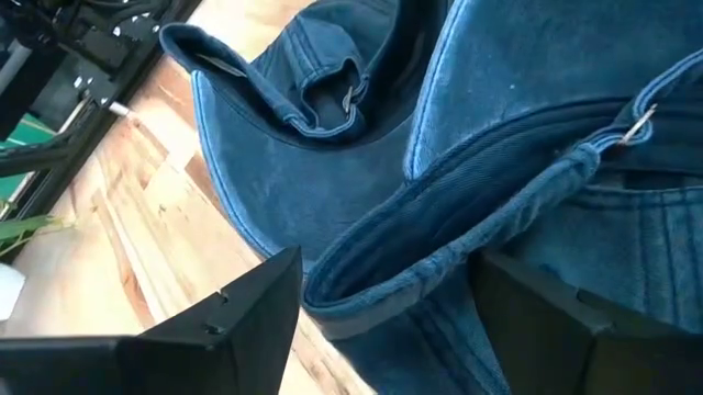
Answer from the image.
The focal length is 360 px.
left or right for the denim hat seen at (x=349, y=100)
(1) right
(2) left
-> 2
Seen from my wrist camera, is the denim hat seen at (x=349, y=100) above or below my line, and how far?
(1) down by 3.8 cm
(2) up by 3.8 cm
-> 2
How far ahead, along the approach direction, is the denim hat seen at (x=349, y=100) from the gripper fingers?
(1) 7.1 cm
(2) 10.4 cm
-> 2
